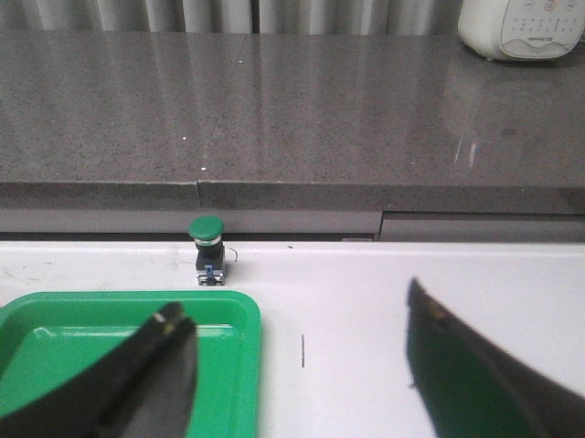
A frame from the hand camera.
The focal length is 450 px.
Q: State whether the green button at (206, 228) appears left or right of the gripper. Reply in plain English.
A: The green button at (206, 228) lies to the gripper's left.
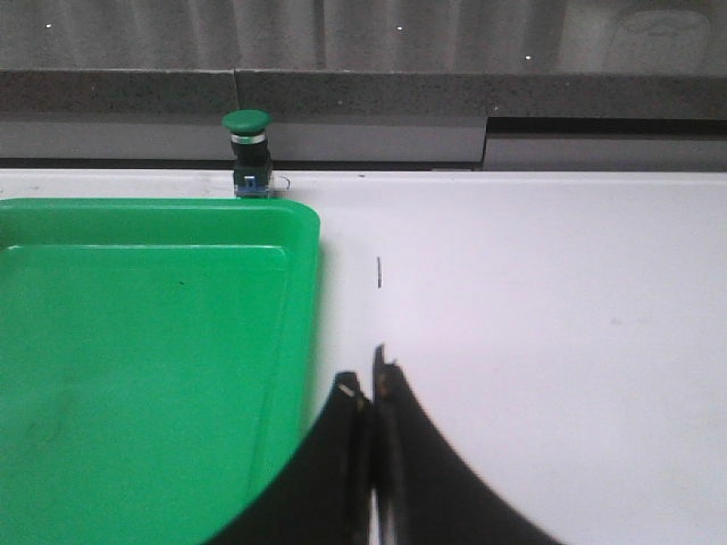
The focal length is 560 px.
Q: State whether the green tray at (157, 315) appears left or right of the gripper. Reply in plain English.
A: The green tray at (157, 315) lies to the gripper's left.
